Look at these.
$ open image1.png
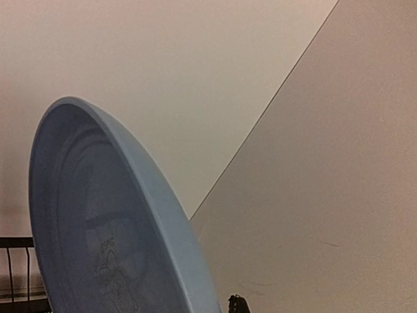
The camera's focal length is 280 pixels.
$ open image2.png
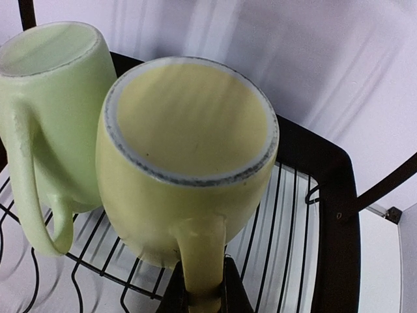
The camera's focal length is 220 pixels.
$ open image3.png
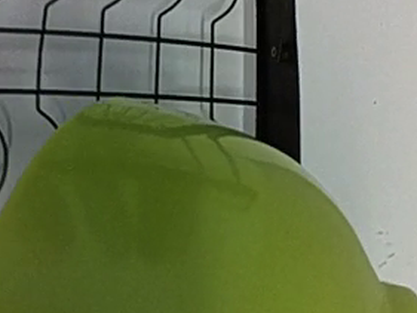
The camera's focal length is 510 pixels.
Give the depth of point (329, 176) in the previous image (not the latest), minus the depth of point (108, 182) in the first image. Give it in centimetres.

7.3

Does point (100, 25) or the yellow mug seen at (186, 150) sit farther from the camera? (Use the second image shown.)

point (100, 25)

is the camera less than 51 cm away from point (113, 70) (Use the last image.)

yes

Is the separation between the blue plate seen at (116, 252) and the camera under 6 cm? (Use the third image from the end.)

no

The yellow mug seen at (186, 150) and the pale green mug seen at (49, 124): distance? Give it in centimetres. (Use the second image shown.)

6.3

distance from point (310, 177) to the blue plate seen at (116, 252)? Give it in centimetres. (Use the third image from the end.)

37.9

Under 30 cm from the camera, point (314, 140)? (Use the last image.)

no

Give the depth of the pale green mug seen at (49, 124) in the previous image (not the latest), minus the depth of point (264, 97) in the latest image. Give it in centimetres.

-24.2

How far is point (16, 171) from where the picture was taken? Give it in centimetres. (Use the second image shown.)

6.8

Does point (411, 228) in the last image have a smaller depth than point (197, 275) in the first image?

no

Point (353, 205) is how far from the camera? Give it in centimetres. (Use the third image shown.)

37.4

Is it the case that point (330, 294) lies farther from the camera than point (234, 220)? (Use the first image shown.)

no

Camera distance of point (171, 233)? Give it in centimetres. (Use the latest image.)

6.1

